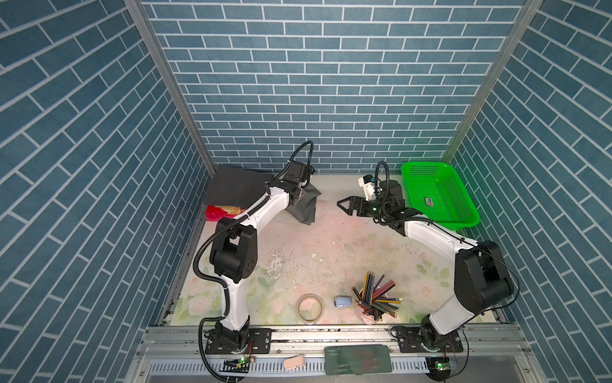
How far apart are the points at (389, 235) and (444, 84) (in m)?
0.639
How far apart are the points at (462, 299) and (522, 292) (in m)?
0.456
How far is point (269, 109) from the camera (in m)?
0.990
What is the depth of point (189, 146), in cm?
104.9
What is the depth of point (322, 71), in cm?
87.0
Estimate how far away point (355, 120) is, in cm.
102.4
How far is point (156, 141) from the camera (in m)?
0.820
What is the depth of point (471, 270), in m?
0.460
